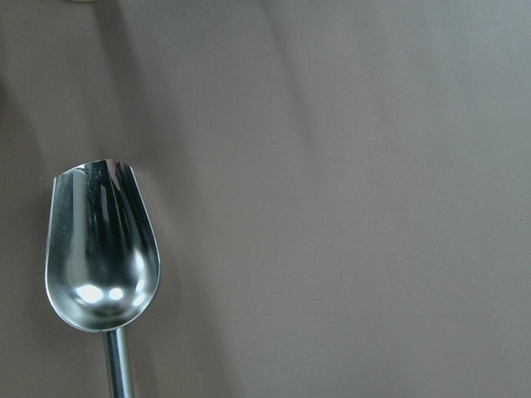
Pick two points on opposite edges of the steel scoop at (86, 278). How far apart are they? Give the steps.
Actual size ≈ 9.7 cm
Edges: (45, 278), (159, 278)
Apparent size = 159 - 45 = 114 px
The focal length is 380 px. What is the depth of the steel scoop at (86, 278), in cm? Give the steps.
Depth = focal length * actual size / apparent size = 380 * 9.7 / 114 = 32.3 cm
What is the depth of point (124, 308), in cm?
32.3
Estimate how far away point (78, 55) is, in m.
0.357
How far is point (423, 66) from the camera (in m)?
0.359
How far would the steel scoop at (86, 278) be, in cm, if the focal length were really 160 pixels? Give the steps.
Depth = focal length * actual size / apparent size = 160 * 9.7 / 114 = 13.6 cm
